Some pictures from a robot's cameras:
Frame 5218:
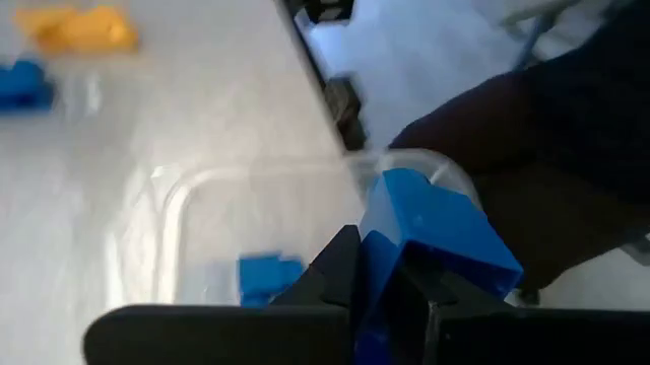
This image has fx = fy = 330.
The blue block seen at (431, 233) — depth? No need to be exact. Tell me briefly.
Close to 8 centimetres.
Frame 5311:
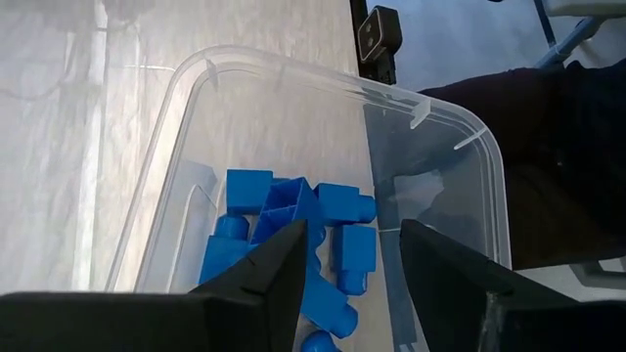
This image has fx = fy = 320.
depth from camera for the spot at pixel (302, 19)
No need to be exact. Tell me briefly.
It's about 36 centimetres away.
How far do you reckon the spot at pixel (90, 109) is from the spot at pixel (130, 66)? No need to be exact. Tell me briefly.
About 5 centimetres, straight-line.
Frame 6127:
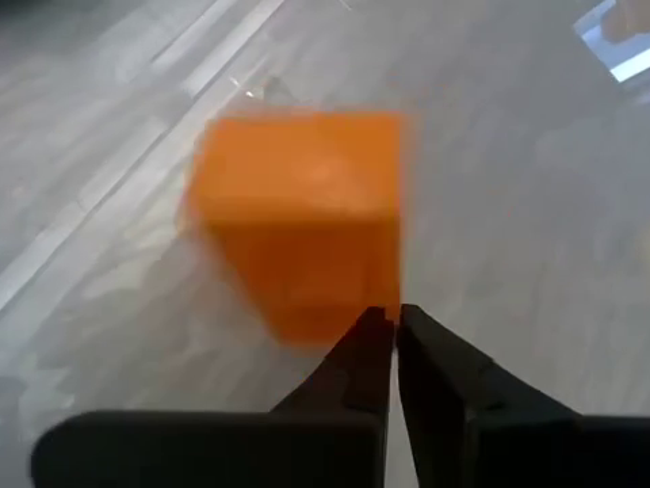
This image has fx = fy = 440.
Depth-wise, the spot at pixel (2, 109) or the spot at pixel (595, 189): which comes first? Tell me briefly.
Should be the spot at pixel (2, 109).
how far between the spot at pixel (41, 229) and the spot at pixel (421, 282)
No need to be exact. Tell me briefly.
Estimated: 11 centimetres.
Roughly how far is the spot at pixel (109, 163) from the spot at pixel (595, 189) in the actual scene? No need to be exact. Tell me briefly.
Close to 20 centimetres.
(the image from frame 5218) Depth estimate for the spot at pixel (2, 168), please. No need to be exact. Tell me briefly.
That's 33 centimetres.
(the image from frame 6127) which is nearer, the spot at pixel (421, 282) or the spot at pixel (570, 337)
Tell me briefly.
It looks like the spot at pixel (421, 282) is nearer.
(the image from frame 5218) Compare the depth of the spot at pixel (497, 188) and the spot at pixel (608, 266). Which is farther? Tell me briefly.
The spot at pixel (608, 266) is more distant.
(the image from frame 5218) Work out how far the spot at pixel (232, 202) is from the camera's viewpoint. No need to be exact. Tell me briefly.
35 centimetres.
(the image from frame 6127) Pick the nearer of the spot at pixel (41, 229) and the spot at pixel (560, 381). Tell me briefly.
The spot at pixel (41, 229) is nearer.
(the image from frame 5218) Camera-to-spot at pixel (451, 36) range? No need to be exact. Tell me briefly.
The camera is 182 centimetres from the spot at pixel (451, 36).
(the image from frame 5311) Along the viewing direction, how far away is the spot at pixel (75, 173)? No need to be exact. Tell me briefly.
I'd say 26 centimetres.
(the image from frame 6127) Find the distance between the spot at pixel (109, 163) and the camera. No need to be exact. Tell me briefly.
The depth is 11 centimetres.
